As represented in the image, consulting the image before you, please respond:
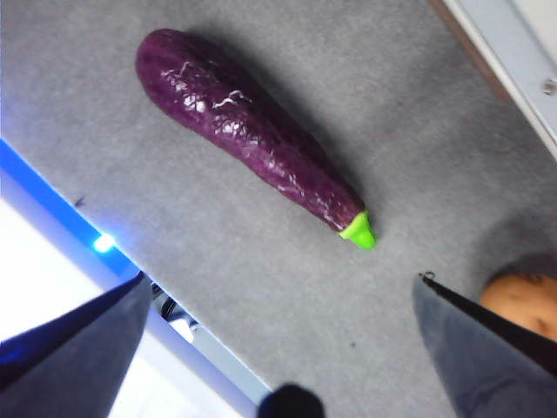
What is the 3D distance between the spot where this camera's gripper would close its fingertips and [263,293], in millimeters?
139

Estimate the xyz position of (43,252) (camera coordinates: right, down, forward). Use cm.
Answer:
(-16.1, 3.0, 26.2)

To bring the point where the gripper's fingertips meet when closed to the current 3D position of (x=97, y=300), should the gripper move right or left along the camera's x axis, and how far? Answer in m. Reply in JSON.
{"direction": "left", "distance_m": 0.044}

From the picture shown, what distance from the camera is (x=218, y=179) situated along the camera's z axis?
0.245 meters

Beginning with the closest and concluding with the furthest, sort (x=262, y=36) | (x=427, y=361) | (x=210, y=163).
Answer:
1. (x=427, y=361)
2. (x=262, y=36)
3. (x=210, y=163)

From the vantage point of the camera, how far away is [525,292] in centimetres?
22.3

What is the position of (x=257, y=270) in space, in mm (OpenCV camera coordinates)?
(-19, 42, 263)

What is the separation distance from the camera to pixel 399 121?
0.232 metres

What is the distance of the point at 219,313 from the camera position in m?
0.274

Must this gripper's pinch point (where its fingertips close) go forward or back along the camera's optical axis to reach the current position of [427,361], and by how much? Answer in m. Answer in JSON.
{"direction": "back", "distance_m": 0.053}

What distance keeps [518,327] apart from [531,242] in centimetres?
20.4

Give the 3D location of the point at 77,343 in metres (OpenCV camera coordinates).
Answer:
(-0.039, 0.026, 0.074)

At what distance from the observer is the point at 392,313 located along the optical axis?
0.102 metres

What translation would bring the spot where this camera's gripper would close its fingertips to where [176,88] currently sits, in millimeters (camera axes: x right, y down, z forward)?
(-53, -84, 58)

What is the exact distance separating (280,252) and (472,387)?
7.71 inches

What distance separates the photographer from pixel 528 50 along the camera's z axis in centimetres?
21.2

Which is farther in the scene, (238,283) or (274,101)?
(238,283)

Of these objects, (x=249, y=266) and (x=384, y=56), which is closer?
(x=384, y=56)

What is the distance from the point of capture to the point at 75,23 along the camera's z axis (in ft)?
0.725

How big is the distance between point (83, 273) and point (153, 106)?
122 mm

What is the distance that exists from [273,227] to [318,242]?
31 millimetres

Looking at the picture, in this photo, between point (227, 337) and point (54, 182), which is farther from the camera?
point (227, 337)

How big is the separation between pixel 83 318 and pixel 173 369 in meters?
0.025

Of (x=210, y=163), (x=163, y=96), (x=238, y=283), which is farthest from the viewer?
(x=238, y=283)

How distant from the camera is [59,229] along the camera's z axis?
0.854ft

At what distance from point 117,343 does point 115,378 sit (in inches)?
0.75

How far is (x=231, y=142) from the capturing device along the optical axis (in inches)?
7.85
